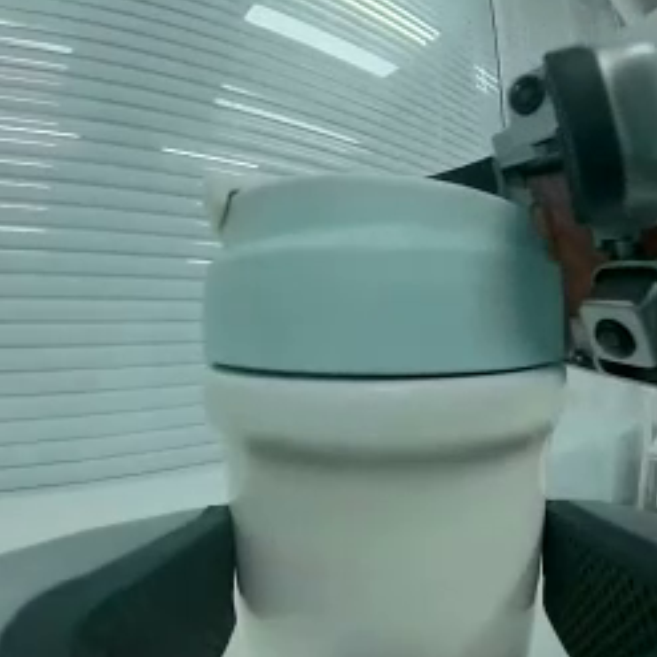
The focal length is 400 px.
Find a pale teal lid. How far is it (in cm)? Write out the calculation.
Location: (387, 275)
Edge pixels: (383, 179), (383, 379)
Size in pixels = 379 - 179 = 200 px
True size ≈ 3.2 cm
Distance = focal length * true size / size in pixels = 400 * 3.2 / 200 = 6.4 cm
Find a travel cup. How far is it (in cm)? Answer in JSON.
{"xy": [387, 440], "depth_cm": 5.9}
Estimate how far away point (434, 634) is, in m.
0.066
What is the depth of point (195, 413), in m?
0.418
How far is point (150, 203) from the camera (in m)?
0.379
